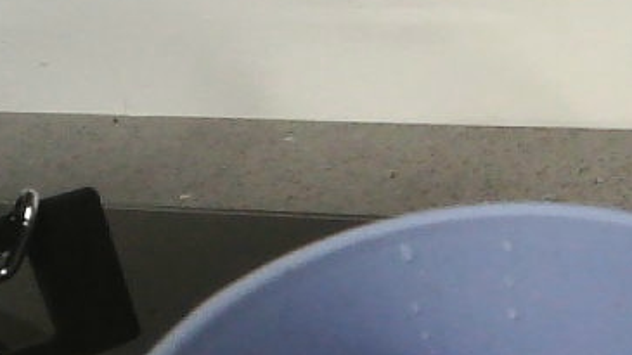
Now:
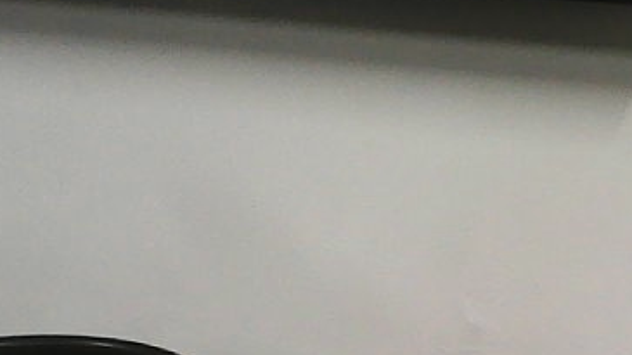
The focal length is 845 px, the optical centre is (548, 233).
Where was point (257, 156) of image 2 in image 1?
out of view
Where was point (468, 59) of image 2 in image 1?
out of view
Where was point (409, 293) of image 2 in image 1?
out of view
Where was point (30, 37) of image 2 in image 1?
out of view
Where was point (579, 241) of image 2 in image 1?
out of view
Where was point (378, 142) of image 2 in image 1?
out of view
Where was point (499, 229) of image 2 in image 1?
out of view
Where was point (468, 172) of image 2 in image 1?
out of view
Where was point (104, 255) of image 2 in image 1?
out of view
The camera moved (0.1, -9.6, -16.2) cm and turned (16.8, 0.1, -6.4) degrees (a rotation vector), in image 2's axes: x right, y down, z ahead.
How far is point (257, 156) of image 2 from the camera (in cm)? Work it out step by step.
Match in image 1: out of view, so can't triangulate
Estimated depth ≈ 56.5 cm
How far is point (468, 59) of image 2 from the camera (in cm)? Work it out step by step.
Match in image 1: out of view, so can't triangulate
Estimated depth ≈ 53.3 cm
